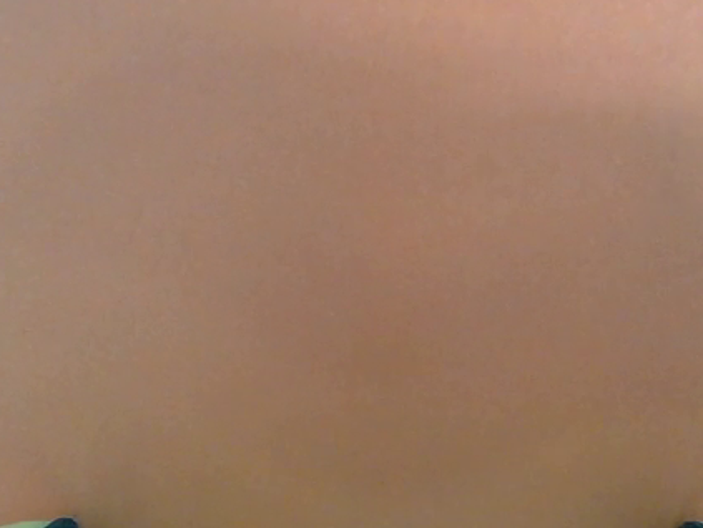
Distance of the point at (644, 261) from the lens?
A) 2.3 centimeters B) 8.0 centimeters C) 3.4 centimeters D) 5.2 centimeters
B)
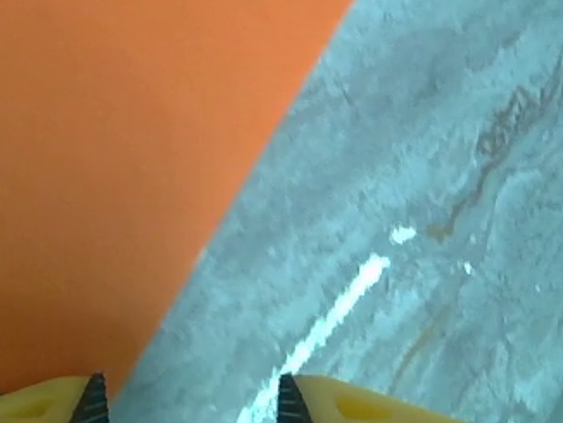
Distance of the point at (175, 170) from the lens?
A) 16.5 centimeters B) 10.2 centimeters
B)
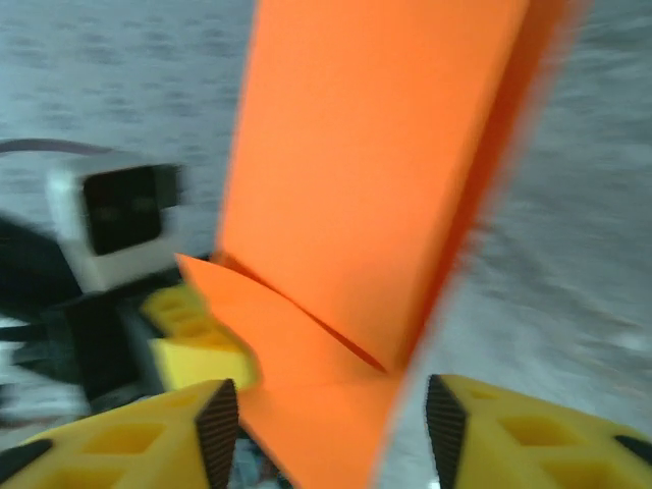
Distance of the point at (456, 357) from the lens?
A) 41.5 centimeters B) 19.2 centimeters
A)
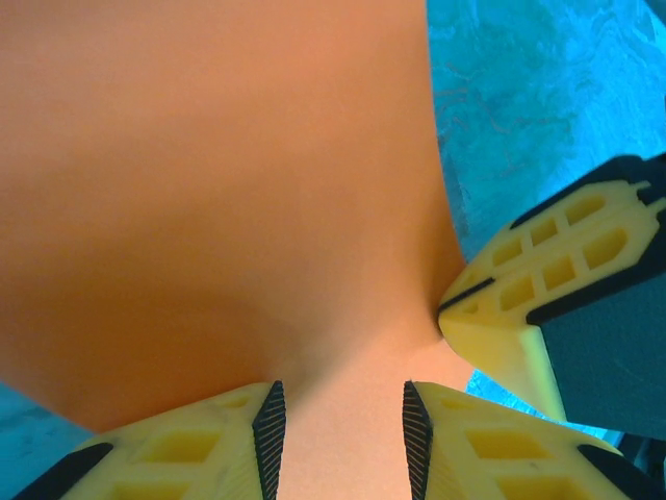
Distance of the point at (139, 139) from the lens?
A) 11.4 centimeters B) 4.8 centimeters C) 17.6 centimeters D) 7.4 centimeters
D)
